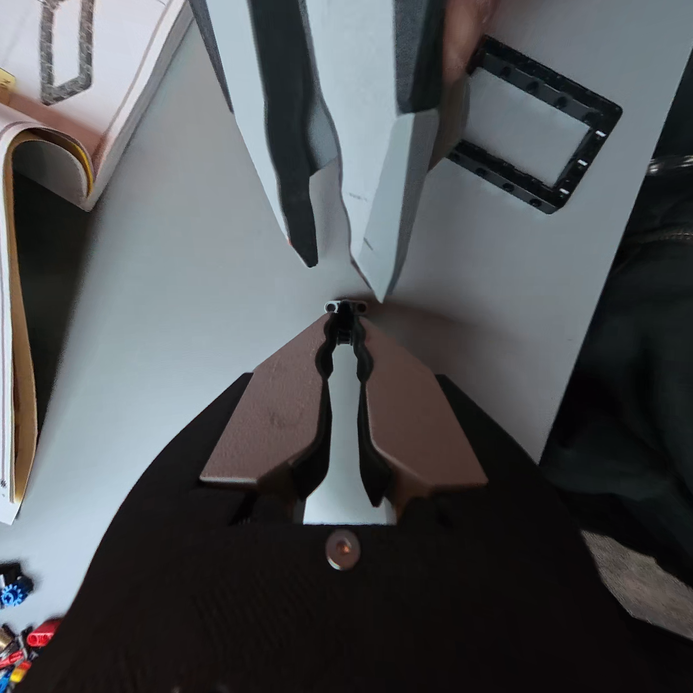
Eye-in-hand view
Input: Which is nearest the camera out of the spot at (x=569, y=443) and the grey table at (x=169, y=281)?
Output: spot at (x=569, y=443)
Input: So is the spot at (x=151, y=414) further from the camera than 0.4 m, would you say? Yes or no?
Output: no
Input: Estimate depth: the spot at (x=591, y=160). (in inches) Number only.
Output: 5.7
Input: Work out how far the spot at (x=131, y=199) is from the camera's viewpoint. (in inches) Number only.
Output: 6.6
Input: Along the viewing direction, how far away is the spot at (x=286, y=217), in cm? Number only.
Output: 12.3
